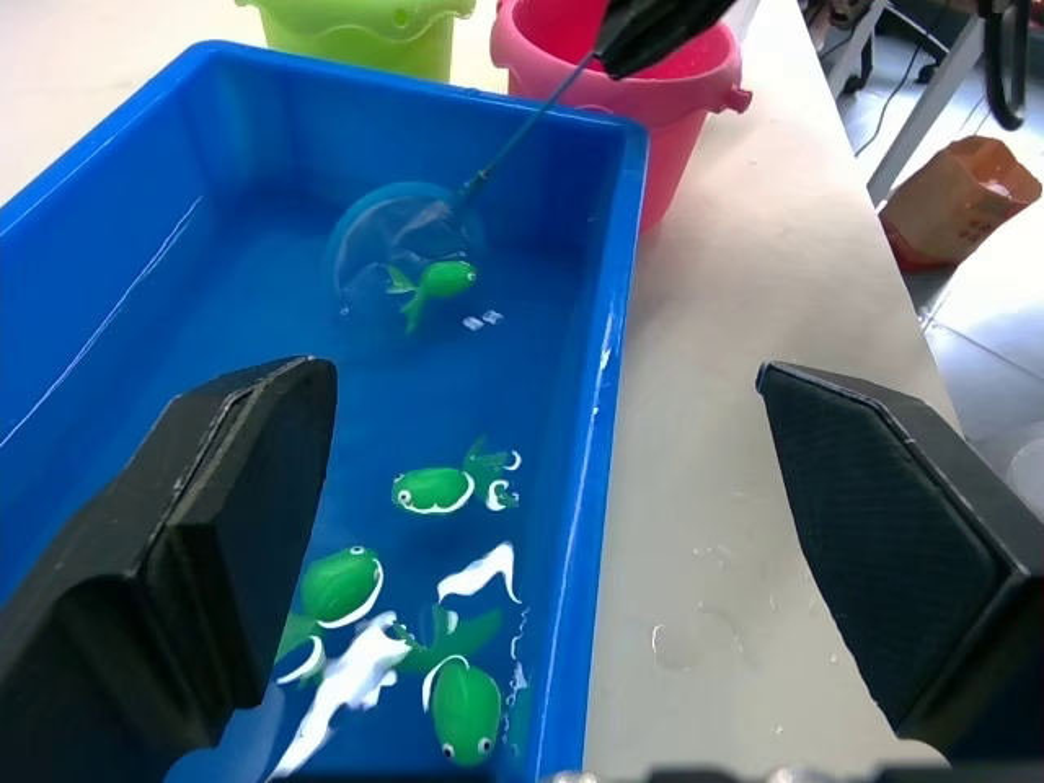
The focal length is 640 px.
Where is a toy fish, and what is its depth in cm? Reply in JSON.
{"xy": [433, 490], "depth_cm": 19.0}
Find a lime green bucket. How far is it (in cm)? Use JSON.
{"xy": [403, 36], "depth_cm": 27.3}
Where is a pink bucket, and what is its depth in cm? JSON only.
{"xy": [530, 49], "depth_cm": 24.4}
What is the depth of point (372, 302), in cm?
23.5
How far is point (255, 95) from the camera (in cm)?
25.3
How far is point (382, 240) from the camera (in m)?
0.233
